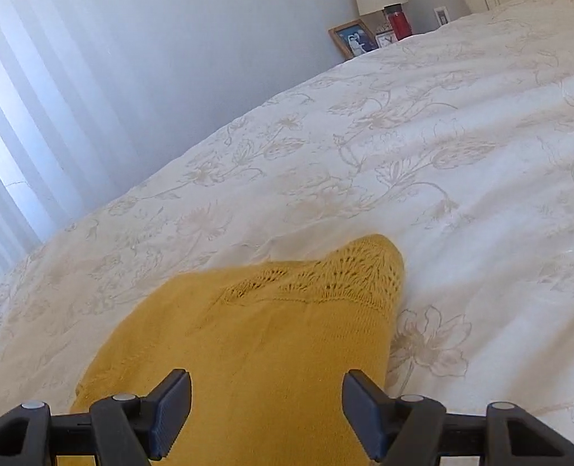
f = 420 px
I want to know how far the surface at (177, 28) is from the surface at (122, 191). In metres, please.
The distance separating the surface at (177, 28) and the surface at (122, 191) is roughly 0.589 metres.
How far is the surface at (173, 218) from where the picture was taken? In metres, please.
The surface at (173, 218) appears at a camera distance of 0.528 metres.
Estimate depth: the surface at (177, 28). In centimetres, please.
The estimated depth of the surface at (177, 28) from the camera is 127.7 centimetres.
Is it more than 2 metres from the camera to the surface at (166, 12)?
no
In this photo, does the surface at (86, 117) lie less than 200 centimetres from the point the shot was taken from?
yes
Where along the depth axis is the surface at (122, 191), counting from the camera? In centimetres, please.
From where the picture was taken, the surface at (122, 191) is about 131.7 centimetres away.
